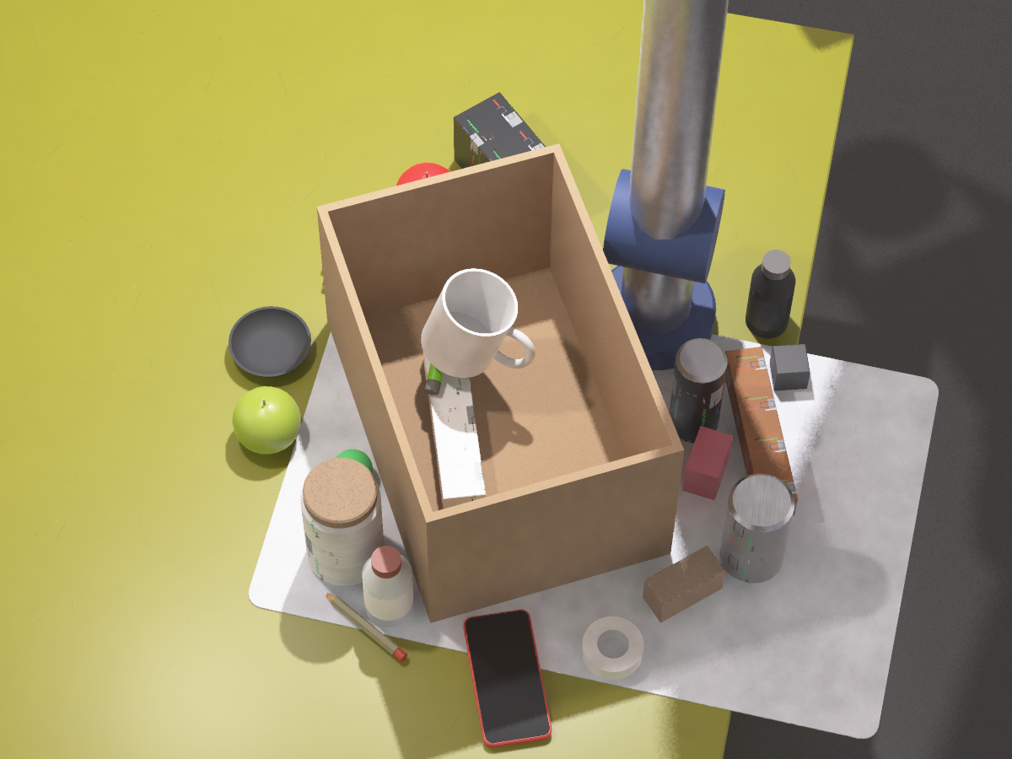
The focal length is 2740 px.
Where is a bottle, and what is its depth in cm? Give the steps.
Position in the image: (388, 587)
Opposite edges: (362, 587), (411, 584)
Size in the image = sqrt((411 - 362)**2 + (587 - 584)**2) = 49 px
True size ~ 4.9 cm
Distance from the camera = focal length * true size / size in the image = 2740 * 4.9 / 49 = 274.0 cm
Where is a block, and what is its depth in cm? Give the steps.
Position in the image: (707, 463)
Opposite edges: (696, 494), (718, 431)
Size in the image = sqrt((718 - 696)**2 + (494 - 431)**2) = 67 px
True size ~ 7.0 cm
Distance from the camera = focal length * true size / size in the image = 2740 * 7.0 / 67 = 286.3 cm
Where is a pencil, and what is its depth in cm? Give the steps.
Position in the image: (367, 627)
Opposite edges: (323, 592), (405, 659)
Size in the image = sqrt((405 - 323)**2 + (659 - 592)**2) = 106 px
True size ~ 11.2 cm
Distance from the camera = focal length * true size / size in the image = 2740 * 11.2 / 106 = 289.5 cm
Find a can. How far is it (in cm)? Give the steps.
Position in the image: (697, 387)
Opposite edges: (672, 387), (722, 394)
Size in the image = sqrt((722 - 672)**2 + (394 - 387)**2) = 50 px
True size ~ 5.2 cm
Distance from the camera = focal length * true size / size in the image = 2740 * 5.2 / 50 = 285.0 cm
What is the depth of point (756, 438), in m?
2.85
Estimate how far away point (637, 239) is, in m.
2.77
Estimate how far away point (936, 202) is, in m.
3.86
